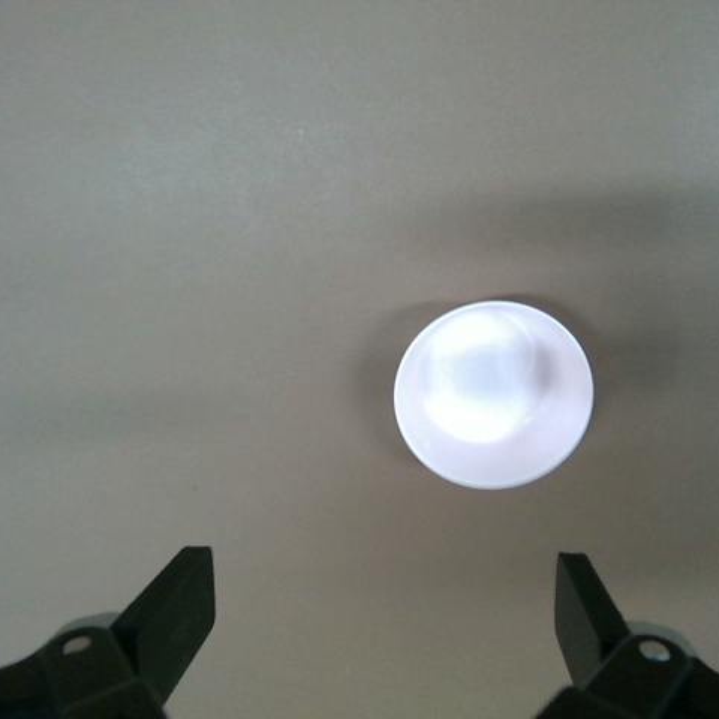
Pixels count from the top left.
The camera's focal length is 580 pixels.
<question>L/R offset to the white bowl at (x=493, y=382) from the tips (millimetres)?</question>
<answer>57 millimetres right.</answer>
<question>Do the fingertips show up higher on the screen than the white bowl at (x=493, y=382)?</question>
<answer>No.</answer>
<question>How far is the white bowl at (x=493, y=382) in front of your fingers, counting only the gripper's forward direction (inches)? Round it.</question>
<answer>9 inches.</answer>
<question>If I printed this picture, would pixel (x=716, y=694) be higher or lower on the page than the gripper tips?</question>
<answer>Lower.</answer>
